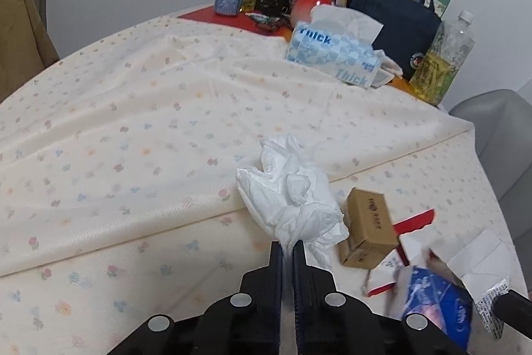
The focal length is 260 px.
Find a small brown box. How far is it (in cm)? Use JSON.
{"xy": [369, 227], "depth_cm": 15.5}
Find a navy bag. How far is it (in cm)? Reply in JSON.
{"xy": [396, 19], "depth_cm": 46.9}
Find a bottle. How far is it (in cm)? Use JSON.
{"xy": [444, 62], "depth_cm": 43.7}
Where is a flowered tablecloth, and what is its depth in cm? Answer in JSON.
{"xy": [113, 148], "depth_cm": 17.7}
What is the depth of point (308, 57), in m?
0.355
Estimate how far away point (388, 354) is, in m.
0.065
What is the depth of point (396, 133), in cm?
31.0
